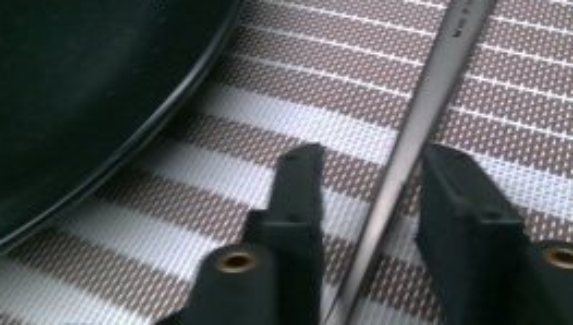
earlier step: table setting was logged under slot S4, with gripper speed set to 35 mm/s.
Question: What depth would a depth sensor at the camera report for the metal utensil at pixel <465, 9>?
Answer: Approximately 140 mm

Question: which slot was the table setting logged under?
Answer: it was logged under slot S4.

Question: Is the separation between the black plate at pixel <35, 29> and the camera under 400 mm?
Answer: Yes

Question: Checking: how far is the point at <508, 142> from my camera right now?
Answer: Approximately 118 mm

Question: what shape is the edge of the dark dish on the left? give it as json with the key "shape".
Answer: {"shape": "curved"}

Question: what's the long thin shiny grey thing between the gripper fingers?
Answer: it looks like the handle of a metal utensil.

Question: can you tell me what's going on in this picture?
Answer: a black gripper is reaching around a slim metal utensil lying on a striped brown and white surface, with part of a dark round dish on the left.

